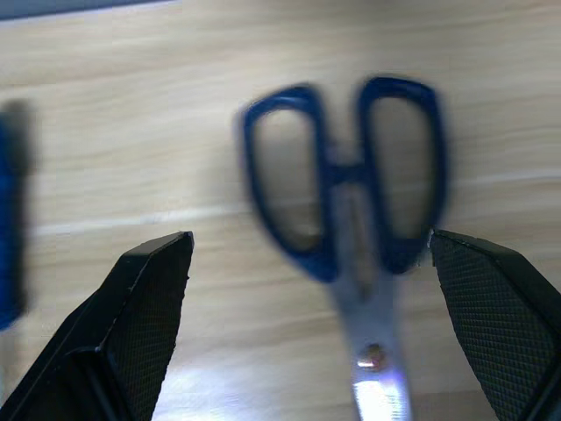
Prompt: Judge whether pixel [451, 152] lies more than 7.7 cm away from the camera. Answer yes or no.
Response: yes

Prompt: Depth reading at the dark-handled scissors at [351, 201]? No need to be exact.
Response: That's 14 cm.

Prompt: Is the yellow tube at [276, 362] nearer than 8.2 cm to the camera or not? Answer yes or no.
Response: I can't see the yellow tube here.

